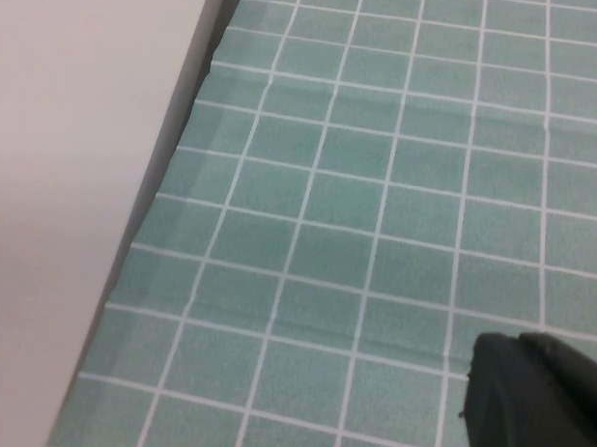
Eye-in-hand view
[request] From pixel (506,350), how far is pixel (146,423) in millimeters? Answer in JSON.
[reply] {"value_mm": 282}
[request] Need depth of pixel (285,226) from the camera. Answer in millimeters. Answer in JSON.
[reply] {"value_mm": 404}
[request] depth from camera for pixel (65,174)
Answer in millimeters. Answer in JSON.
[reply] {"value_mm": 412}
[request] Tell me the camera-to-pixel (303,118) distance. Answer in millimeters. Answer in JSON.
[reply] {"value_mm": 454}
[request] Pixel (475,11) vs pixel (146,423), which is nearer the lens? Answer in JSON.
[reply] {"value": "pixel (146,423)"}
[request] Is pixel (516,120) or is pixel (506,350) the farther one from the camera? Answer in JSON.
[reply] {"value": "pixel (516,120)"}
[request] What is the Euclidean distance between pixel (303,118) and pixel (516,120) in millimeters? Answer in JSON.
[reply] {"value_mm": 161}
